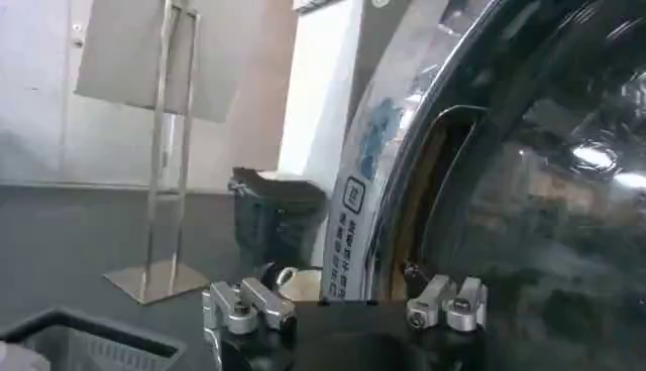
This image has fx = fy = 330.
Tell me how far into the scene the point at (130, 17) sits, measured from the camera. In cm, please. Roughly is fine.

about 104cm

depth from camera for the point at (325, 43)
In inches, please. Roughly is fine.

about 66in

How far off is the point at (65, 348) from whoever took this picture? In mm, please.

about 607mm

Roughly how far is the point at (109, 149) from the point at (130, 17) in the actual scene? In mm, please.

about 1868mm

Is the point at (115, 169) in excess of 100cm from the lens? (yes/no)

yes

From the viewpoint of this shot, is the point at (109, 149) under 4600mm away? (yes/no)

yes

